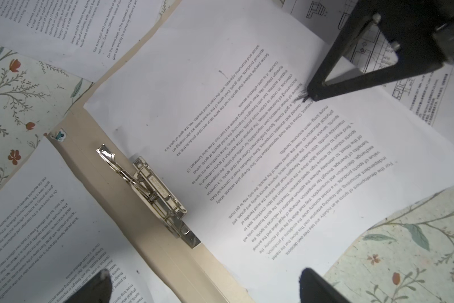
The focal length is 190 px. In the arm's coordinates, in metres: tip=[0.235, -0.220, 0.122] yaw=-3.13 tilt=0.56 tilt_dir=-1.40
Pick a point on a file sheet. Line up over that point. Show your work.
File sheet: pixel (256, 118)
Where the gripper would land: (212, 232)
Offset right in the image: about 0.048 m
Offset up in the image: about 0.111 m
Image right, in the arm's axes = (cos(yaw), sin(yaw)) = (cos(-3.13), sin(-3.13)) = (-1.000, -0.012)
Image up, in the arm's axes = (-sin(yaw), cos(yaw)) = (0.012, -1.000)
Move = offset right * image right + offset up * image up = 0.048 * (-1.000, -0.012) + 0.111 * (0.012, -1.000) = (-0.047, -0.112) m
New position = tip + move = (0.235, -0.220) + (-0.047, -0.112) = (0.188, -0.332) m
Distance to move = sqrt((-0.047)^2 + (-0.112)^2) = 0.121 m
Already lined up (within 0.02 m)? 0.121 >= 0.02, so no
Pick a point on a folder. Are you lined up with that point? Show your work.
Folder: pixel (156, 253)
Where the gripper would land: (212, 232)
Offset right in the image: about -0.059 m
Offset up in the image: about -0.023 m
Image right, in the arm's axes = (cos(yaw), sin(yaw)) = (cos(-3.13), sin(-3.13)) = (-1.000, -0.012)
Image up, in the arm's axes = (-sin(yaw), cos(yaw)) = (0.012, -1.000)
Move = offset right * image right + offset up * image up = -0.059 * (-1.000, -0.012) + (-0.023) * (0.012, -1.000) = (0.059, 0.024) m
New position = tip + move = (0.235, -0.220) + (0.059, 0.024) = (0.294, -0.196) m
Distance to move = sqrt(0.059^2 + 0.024^2) = 0.064 m
Lined up (within 0.02 m)? 0.064 >= 0.02, so no
